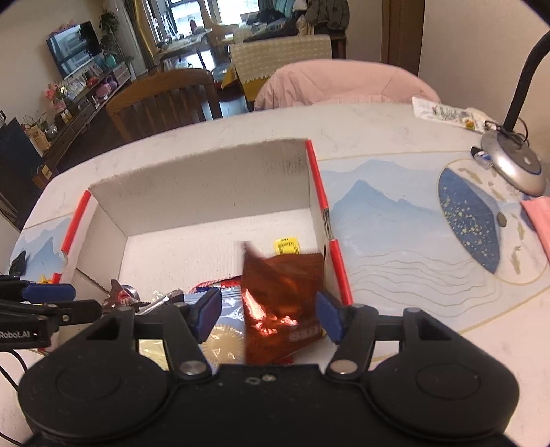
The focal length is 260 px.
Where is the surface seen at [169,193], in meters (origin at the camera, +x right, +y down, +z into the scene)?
(-0.122, -0.048, 0.290)

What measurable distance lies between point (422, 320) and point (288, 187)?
0.784 ft

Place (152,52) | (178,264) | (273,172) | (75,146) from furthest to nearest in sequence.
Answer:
(152,52)
(75,146)
(178,264)
(273,172)

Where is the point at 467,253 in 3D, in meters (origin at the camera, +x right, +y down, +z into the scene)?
(0.252, 0.026, 0.257)

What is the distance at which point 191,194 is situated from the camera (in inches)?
11.63

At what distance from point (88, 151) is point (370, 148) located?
110.81 inches

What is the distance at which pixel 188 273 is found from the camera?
0.981 ft

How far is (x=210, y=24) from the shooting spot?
10.065 ft

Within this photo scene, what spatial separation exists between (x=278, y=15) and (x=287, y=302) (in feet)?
8.312

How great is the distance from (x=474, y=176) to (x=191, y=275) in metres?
0.467

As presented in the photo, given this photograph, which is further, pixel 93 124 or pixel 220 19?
pixel 220 19

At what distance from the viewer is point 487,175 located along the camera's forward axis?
0.322 m

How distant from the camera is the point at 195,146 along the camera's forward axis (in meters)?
0.453

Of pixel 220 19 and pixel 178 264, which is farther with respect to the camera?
pixel 220 19

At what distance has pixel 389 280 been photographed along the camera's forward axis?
26.0 cm

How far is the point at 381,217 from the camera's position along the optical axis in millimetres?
307

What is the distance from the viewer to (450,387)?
0.134 ft
